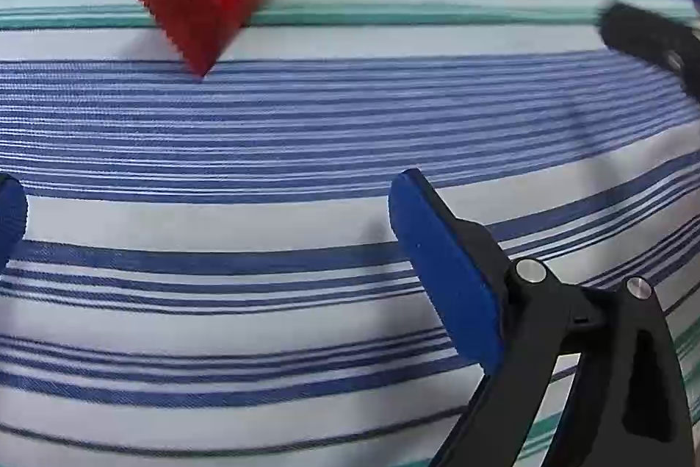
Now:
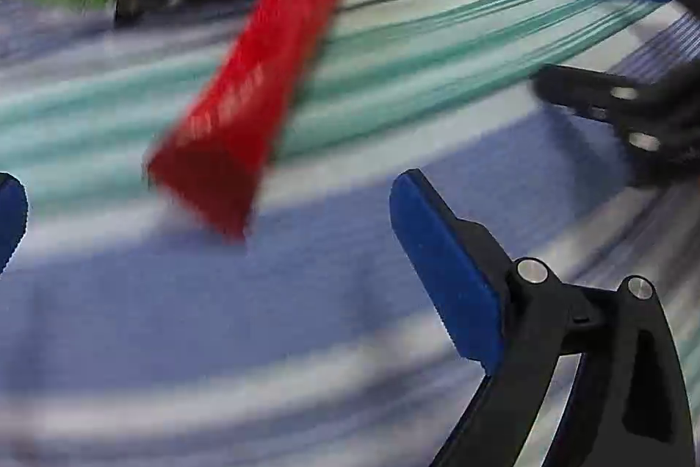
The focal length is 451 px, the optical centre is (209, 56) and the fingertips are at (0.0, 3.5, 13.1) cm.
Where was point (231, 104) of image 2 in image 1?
out of view
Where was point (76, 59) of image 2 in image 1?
out of view
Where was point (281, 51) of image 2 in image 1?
out of view
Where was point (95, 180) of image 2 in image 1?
[86, 12]
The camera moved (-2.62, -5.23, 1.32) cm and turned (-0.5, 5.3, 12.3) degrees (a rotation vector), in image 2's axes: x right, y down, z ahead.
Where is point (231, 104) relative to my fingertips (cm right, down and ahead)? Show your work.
Same point in image 1: out of view, so can't triangulate
Estimated depth ~ 14.0 cm
Right of the camera = (x - centre x) * depth / focal length = (231 - 209) * 14.0 / 451 = 0.7 cm
Down from the camera = (y - centre y) * depth / focal length = (104 - 56) * 14.0 / 451 = 1.5 cm
From the fingertips = (right, down, depth) - fingertips = (0.7, 1.5, 14.0) - (0.0, 3.5, 13.1) = (0.7, -2.0, 0.9) cm
Between the fingers? maybe
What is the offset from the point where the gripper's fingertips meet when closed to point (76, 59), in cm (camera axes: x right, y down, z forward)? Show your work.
Same point in image 1: out of view, so can't triangulate
Estimated depth ~ 19.0 cm
Right of the camera = (x - centre x) * depth / focal length = (76 - 209) * 19.0 / 451 = -5.6 cm
Down from the camera = (y - centre y) * depth / focal length = (59 - 56) * 19.0 / 451 = 0.1 cm
From the fingertips = (right, down, depth) - fingertips = (-5.6, 0.1, 19.0) - (0.0, 3.5, 13.1) = (-5.6, -3.4, 5.9) cm
Between the fingers? no
